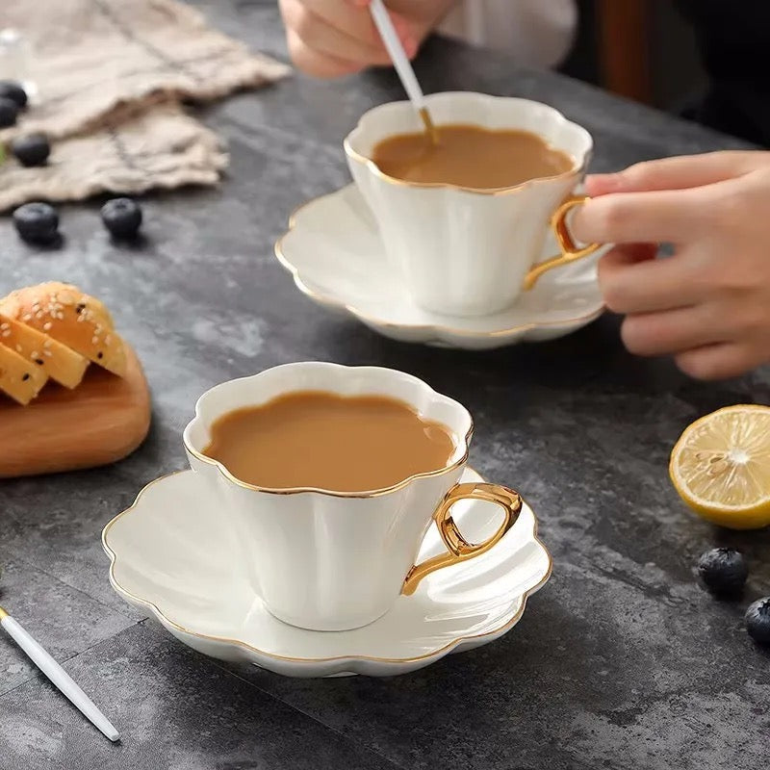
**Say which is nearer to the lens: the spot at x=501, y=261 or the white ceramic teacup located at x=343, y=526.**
The white ceramic teacup located at x=343, y=526

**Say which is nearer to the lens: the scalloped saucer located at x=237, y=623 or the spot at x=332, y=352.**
The scalloped saucer located at x=237, y=623

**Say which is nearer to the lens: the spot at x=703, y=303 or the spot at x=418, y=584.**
The spot at x=418, y=584

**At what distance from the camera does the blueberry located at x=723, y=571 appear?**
Approx. 0.693 meters

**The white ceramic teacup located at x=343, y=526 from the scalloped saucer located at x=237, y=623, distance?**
Approx. 0.058 meters

